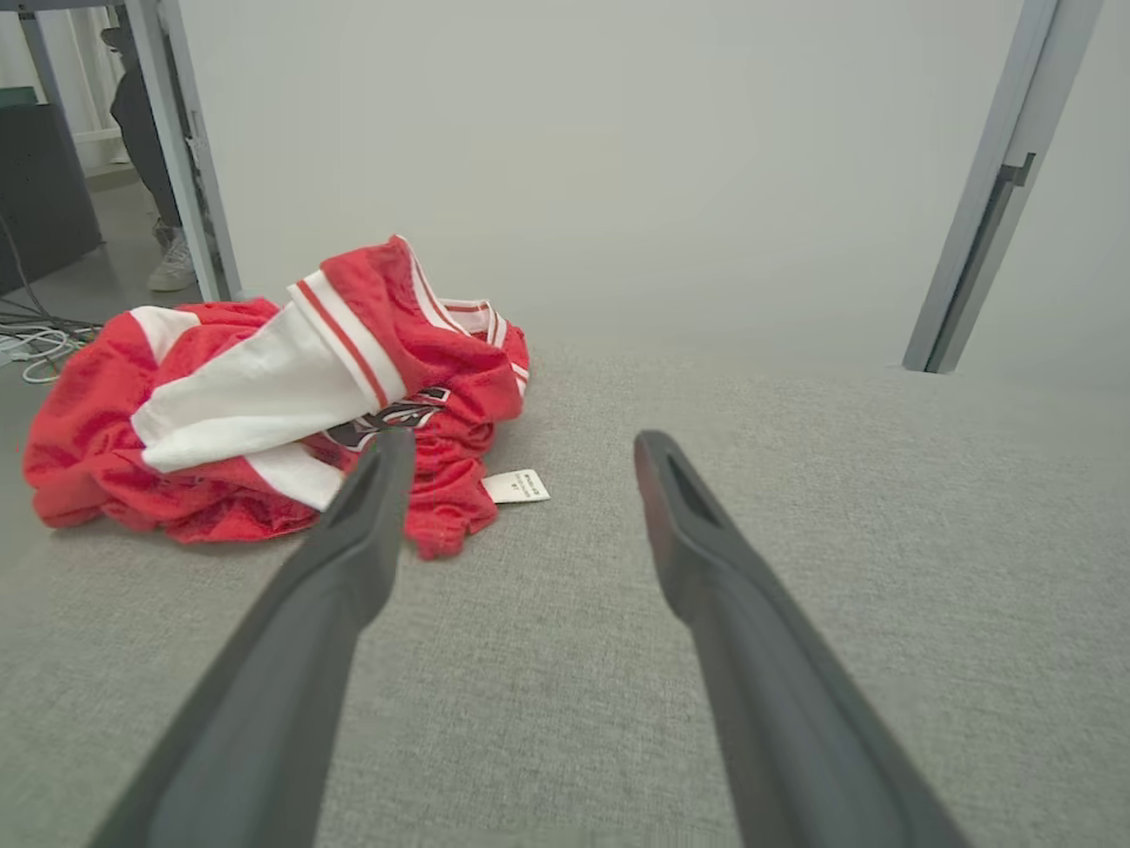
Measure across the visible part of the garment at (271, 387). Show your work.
Physical size ≈ 24.9 cm
Endpoints: (61, 373), (522, 404)
Size in pixels = sqrt((522 - 61)^2 + (404 - 373)^2) = 462 px
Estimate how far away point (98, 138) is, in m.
2.979
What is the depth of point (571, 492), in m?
0.303
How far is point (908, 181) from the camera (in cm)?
63.1
